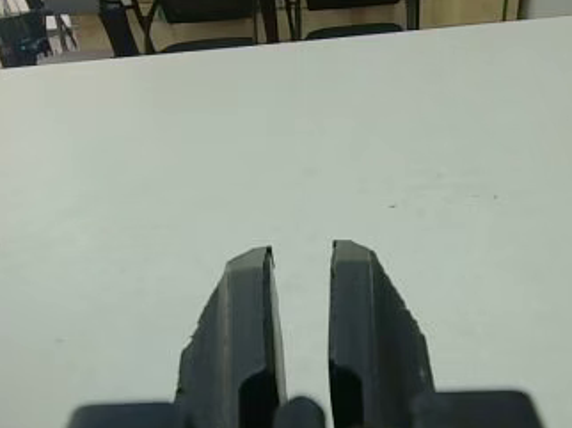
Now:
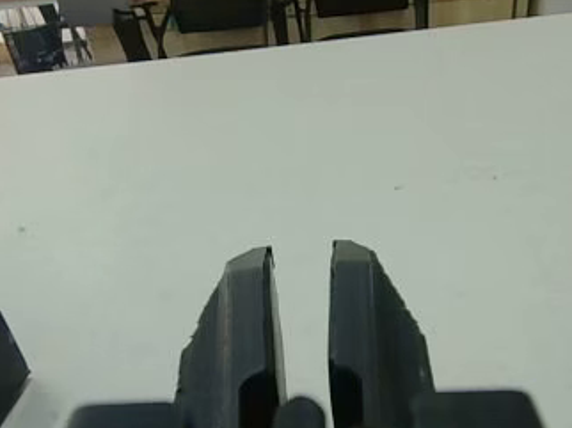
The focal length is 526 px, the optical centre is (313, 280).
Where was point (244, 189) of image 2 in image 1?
[235, 198]
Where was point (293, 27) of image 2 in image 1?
[283, 19]
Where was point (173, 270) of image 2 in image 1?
[161, 289]
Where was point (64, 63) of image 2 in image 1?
[49, 51]
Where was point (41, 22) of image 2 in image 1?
[25, 9]
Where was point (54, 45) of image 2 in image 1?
[38, 32]
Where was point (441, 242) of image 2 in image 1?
[440, 262]
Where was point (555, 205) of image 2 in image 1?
[556, 222]
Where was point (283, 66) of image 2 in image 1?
[272, 64]
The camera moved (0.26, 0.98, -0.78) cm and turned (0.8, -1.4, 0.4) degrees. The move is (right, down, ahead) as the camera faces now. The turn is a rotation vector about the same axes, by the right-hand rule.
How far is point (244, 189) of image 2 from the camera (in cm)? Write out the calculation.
In image 1: (235, 198)
Lens distortion: small
Without the rotation = (235, 198) rotated by (-0.8, 1.4, -0.4) degrees = (248, 206)
Disparity in y = 206 − 189 = 17 px
Pixels from centre = 206 − 280 = -74 px
Depth = (focal length × move down − pixels from centre × move ahead) / disparity = (526 × 0.98 − (-74) × (-0.78)) / 17 = (515.48 − 57.72) / 17 = 457.76 / 17 = 26.9 cm
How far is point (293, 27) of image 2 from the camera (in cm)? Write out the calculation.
In image 1: (283, 19)
Lens distortion: small
Without the rotation = (283, 19) rotated by (-0.8, 1.4, -0.4) degrees = (294, 29)
Disparity in y = 29 − 27 = 2 px, too small to triangulate
Depth ≈ 249.8 cm
